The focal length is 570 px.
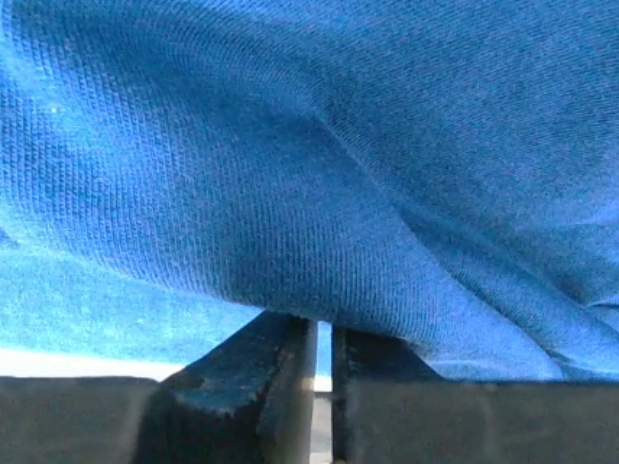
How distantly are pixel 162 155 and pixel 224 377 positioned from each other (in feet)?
0.102

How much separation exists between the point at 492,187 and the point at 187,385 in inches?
2.65

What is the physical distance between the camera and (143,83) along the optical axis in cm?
7.3

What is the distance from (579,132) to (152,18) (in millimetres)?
69

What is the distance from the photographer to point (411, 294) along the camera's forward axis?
0.096 m

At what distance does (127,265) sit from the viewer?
0.279 ft

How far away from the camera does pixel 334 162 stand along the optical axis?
9.2cm

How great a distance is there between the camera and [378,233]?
9.4cm

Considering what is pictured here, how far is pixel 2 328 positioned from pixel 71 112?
0.373ft

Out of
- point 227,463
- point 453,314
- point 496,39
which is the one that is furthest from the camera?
point 453,314

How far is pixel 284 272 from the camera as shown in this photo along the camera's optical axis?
8.7 centimetres

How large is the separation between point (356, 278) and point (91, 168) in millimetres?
42

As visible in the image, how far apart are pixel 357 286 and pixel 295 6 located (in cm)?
4.3

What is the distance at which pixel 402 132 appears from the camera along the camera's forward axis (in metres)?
0.097

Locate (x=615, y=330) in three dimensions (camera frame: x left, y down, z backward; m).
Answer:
(-0.083, 0.027, -0.149)

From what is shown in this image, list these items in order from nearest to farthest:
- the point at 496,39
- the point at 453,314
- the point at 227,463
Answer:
the point at 227,463 < the point at 496,39 < the point at 453,314

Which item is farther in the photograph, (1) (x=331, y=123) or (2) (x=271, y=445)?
(1) (x=331, y=123)

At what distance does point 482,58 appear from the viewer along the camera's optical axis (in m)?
0.082

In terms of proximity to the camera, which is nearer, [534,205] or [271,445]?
[271,445]

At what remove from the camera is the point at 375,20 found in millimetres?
76

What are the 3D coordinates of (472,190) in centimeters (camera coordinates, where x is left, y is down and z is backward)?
(-3.2, -0.8, -11.0)

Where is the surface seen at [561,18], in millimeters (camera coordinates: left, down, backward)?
(-34, -29, -74)

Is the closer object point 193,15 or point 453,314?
point 193,15
